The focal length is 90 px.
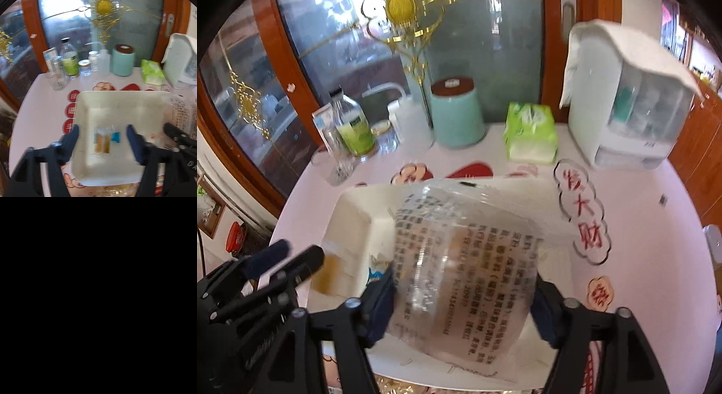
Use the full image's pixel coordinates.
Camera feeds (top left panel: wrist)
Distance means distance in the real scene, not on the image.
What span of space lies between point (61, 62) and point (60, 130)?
29.0cm

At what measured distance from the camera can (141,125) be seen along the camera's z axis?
285mm

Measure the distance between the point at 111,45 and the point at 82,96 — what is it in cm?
32.9

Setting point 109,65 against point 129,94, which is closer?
point 129,94

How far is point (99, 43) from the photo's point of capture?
412 mm

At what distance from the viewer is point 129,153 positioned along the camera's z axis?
0.23 m

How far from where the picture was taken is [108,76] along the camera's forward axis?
1.444ft

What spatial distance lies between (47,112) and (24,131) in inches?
5.64

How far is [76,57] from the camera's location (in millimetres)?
381

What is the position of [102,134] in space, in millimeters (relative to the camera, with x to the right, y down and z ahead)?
(13, 113, 275)

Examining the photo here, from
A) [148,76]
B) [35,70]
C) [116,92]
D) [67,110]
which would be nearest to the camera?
[116,92]

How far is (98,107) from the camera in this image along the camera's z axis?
1.063 feet

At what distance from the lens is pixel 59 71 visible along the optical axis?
406 mm

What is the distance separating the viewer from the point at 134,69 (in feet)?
1.55

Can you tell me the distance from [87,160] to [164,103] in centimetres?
33.3

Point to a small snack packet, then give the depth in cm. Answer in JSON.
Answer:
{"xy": [102, 141], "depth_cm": 26.1}

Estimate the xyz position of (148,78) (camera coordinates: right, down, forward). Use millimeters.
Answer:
(230, -94, 383)

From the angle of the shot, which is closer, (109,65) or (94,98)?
(94,98)
